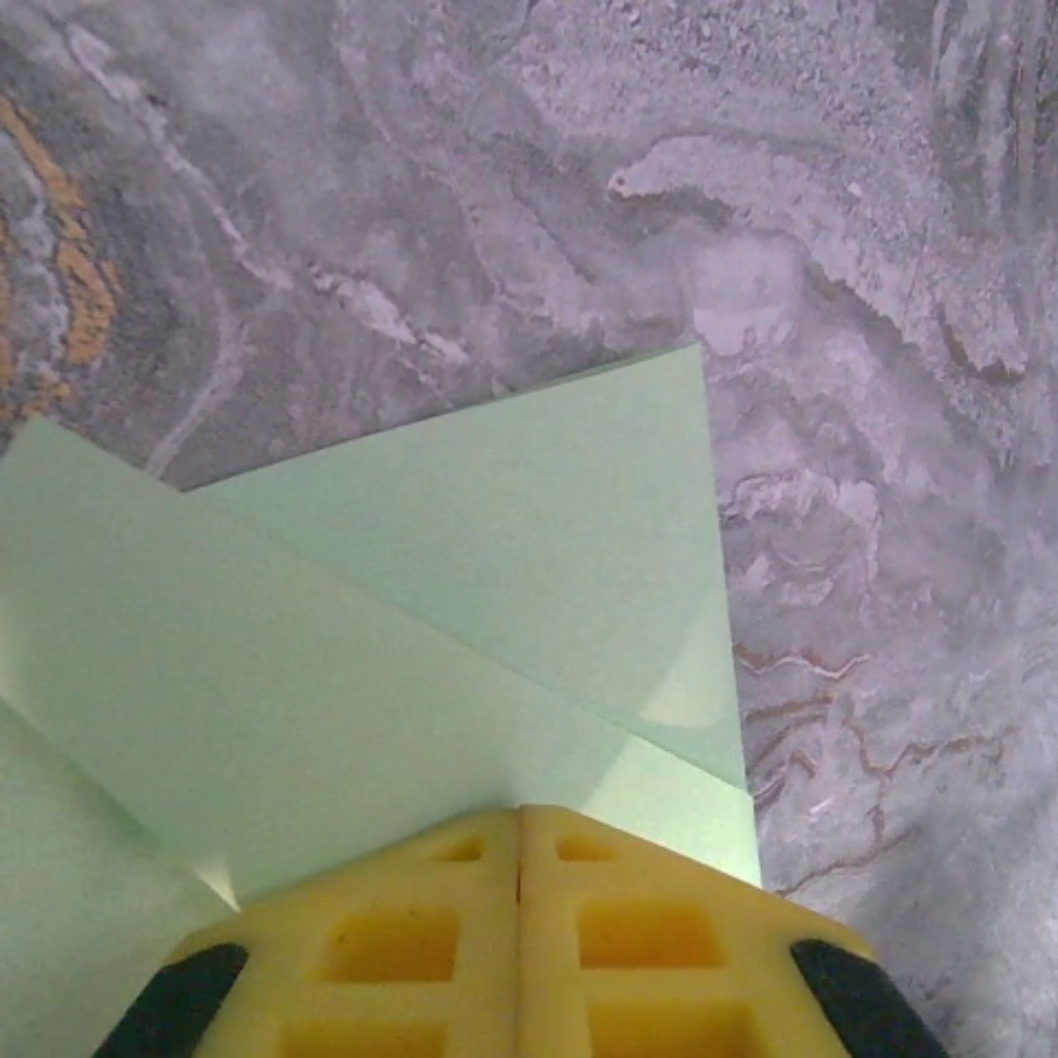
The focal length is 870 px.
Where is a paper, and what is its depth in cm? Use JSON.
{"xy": [272, 715], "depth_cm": 7.4}
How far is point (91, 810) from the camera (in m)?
0.07
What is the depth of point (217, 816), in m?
0.07
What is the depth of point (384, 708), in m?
0.08
